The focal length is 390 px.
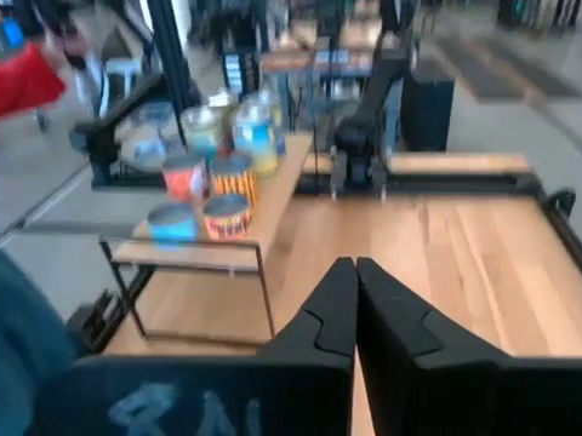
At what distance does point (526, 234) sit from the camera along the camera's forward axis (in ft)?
2.261

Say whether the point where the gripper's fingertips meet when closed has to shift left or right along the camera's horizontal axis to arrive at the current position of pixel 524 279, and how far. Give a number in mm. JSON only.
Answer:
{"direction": "right", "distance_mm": 354}

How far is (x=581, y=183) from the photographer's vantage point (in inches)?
91.72

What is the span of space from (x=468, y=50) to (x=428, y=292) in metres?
5.167

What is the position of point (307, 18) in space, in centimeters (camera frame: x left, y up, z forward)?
(-9.1, 108.5, 211.7)

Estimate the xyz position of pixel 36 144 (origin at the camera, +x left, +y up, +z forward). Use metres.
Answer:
(2.166, 0.628, 3.464)

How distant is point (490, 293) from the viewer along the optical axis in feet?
1.909

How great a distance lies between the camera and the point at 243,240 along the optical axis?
51.2 centimetres

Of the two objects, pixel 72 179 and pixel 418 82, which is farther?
pixel 72 179

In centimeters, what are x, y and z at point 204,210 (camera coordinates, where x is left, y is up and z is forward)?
(11.2, 1.0, 52.3)

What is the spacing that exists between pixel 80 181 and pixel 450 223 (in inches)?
106.83

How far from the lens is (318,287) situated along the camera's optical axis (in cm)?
8.7

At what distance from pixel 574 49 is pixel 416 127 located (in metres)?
3.501

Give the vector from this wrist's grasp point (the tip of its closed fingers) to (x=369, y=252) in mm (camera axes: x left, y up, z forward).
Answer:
(-123, -44, 588)

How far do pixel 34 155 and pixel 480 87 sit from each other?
3998 mm

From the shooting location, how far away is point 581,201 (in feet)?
7.123

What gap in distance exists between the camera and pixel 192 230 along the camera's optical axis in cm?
51.6

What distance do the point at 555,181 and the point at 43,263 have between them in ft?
9.715

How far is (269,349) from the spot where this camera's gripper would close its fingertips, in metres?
0.051

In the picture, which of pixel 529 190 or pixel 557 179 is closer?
pixel 529 190

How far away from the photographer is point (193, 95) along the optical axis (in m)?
0.780

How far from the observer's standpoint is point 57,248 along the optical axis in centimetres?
211.8

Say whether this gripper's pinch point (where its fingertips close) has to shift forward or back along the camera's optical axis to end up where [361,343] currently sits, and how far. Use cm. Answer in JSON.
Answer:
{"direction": "back", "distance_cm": 1.7}

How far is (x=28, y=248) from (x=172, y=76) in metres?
1.863

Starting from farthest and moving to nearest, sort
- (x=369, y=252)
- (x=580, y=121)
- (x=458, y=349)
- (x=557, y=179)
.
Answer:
(x=580, y=121)
(x=557, y=179)
(x=369, y=252)
(x=458, y=349)

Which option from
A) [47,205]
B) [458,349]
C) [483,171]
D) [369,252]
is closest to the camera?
[458,349]

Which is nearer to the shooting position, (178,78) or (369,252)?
(369,252)
